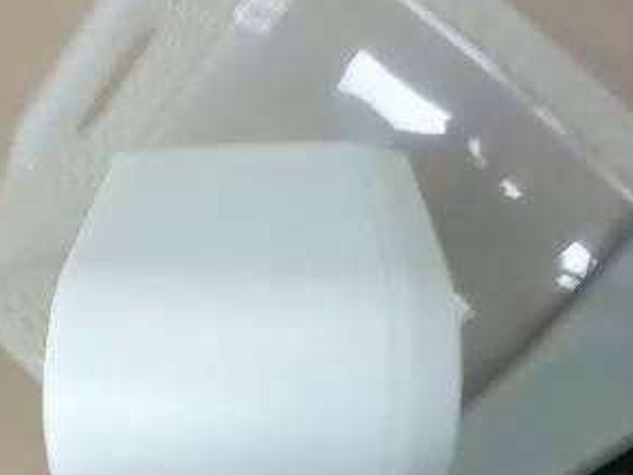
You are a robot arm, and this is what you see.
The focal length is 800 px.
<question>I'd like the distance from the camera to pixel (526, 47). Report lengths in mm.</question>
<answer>Approx. 299 mm</answer>
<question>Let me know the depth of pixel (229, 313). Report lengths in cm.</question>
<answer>Approx. 8.4 cm</answer>
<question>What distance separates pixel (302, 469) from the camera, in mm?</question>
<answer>Approx. 84 mm</answer>
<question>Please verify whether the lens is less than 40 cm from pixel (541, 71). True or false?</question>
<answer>True</answer>
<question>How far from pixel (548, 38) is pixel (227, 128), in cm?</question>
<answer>Approx. 14.0 cm</answer>
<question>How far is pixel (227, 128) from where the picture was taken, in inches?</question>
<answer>Approx. 13.5 in</answer>
